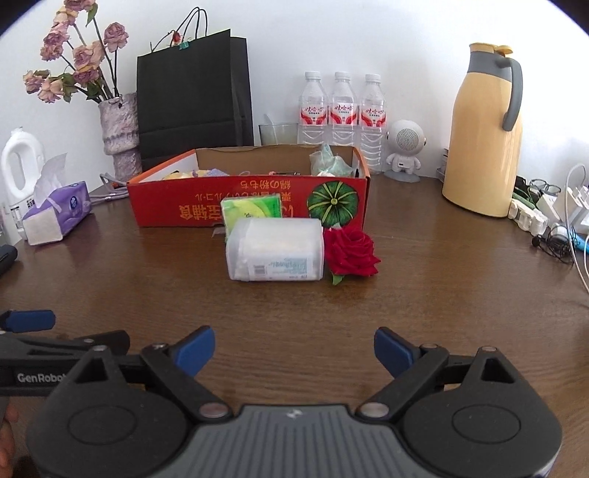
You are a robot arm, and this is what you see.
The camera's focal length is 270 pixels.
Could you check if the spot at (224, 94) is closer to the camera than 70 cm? yes
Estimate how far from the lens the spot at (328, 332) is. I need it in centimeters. 20.0 cm
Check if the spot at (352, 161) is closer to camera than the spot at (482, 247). no
